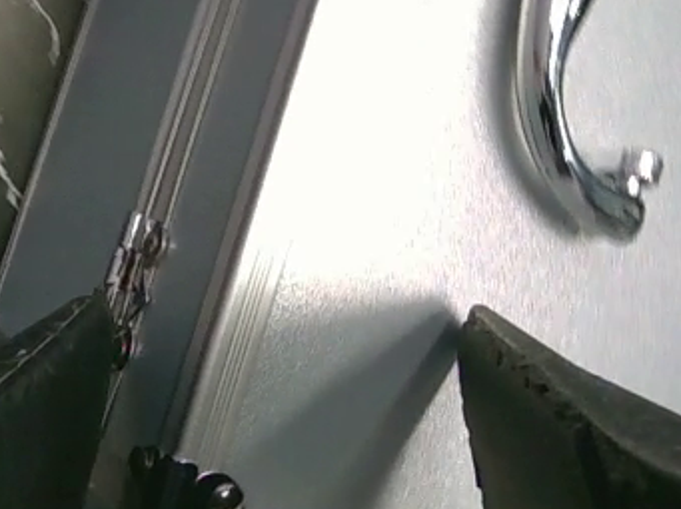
What's the depth to pixel column 234, row 166, in inches? Tell me briefly.
Pixel column 234, row 166 is at a depth of 5.1 in.

Depth to pixel column 50, row 28, please. (in inches) Tell me briefly.
The distance between the lens and pixel column 50, row 28 is 9.9 in.

How far does pixel column 368, row 186 sit from pixel column 580, row 216, in inches? Tell me briefly.
The straight-line distance between pixel column 580, row 216 and pixel column 368, row 186 is 2.0 in.

